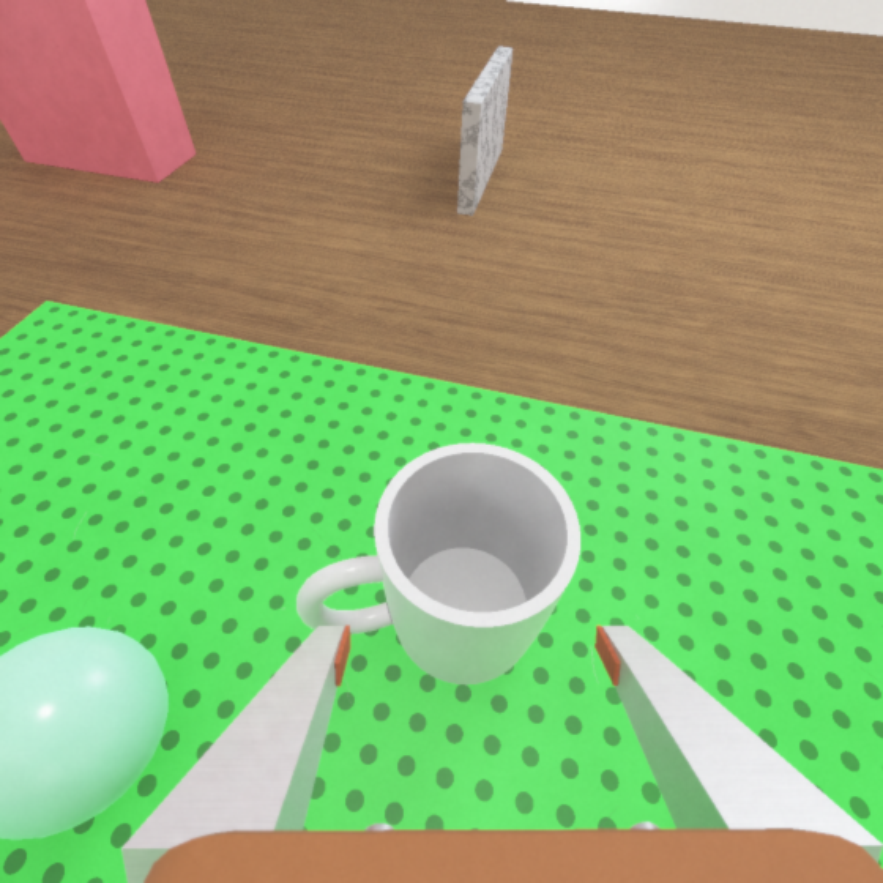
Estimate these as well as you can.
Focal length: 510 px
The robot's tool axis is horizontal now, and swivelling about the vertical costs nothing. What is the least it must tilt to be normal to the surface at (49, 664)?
About 66°

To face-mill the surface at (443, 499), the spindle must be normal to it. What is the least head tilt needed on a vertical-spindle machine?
About 89°

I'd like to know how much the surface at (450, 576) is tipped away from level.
About 0°

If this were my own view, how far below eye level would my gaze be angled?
About 52°

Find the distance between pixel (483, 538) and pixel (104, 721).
About 164 millimetres

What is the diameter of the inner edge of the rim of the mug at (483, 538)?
About 64 millimetres

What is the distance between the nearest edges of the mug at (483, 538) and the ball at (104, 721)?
About 57 millimetres

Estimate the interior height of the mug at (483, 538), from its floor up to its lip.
About 79 millimetres

